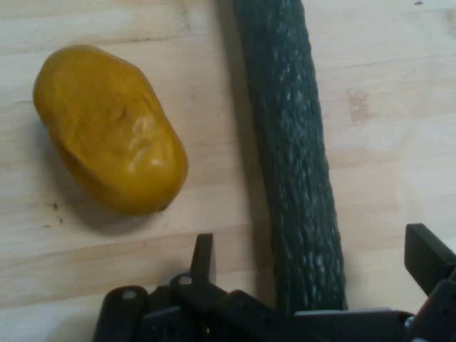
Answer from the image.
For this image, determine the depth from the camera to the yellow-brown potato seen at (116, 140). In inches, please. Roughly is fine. 7in.
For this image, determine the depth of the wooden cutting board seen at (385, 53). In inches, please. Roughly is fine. 10in.
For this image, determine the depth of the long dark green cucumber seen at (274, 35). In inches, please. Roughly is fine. 9in.
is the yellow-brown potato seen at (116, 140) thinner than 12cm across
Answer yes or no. Yes.
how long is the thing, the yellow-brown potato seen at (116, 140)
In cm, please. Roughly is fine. 8cm.
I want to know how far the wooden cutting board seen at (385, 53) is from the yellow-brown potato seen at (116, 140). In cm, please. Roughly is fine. 18cm.
